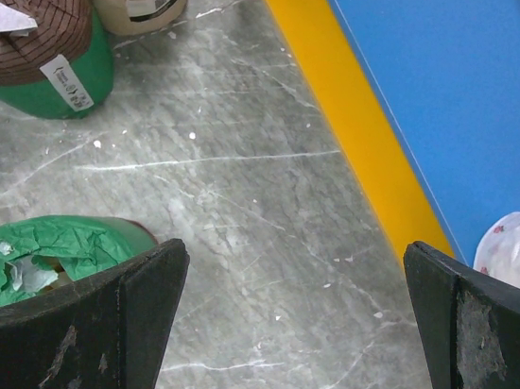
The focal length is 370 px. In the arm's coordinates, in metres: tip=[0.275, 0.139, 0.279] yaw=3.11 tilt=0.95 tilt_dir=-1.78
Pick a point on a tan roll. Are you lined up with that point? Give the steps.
Tan roll: pixel (133, 6)
Where the gripper would land if lowered vertically: (250, 228)
Error right in the image ≈ -0.110 m
Error up in the image ≈ 0.202 m
Image right, in the arm's axes = (cos(yaw), sin(yaw)) = (cos(3.11), sin(3.11)) = (-1.000, 0.032)
Image up, in the arm's axes = (-sin(yaw), cos(yaw)) = (-0.032, -1.000)
Move = error right × image right + error up × image up = -0.110 × (-1.000, 0.032) + 0.202 × (-0.032, -1.000) = (0.104, -0.206) m
New position = tip + move = (0.275, 0.139) + (0.104, -0.206) = (0.379, -0.067) m
Distance to move = √(0.104² + (-0.206)²) = 0.231 m
Lined up (within 0.02 m)? 0.231 ≥ 0.02, so no
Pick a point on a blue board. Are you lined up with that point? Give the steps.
Blue board: pixel (465, 58)
Where the gripper would land if lowered vertically: (250, 228)
Error right in the image ≈ 0.173 m
Error up in the image ≈ 0.151 m
Image right, in the arm's axes = (cos(yaw), sin(yaw)) = (cos(3.11), sin(3.11)) = (-1.000, 0.032)
Image up, in the arm's axes = (-sin(yaw), cos(yaw)) = (-0.032, -1.000)
Move = error right × image right + error up × image up = 0.173 × (-1.000, 0.032) + 0.151 × (-0.032, -1.000) = (-0.178, -0.145) m
New position = tip + move = (0.275, 0.139) + (-0.178, -0.145) = (0.097, -0.006) m
Distance to move = √((-0.178)² + (-0.145)²) = 0.230 m
Lined up (within 0.02 m)? 0.230 ≥ 0.02, so no
